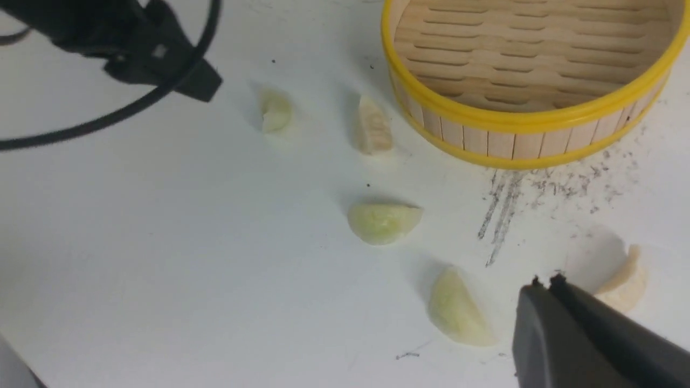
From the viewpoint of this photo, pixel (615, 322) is 9.4 centimetres away.
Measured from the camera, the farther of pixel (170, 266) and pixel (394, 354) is pixel (170, 266).
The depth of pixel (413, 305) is 35.8 centimetres.
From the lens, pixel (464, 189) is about 38.7 centimetres away.
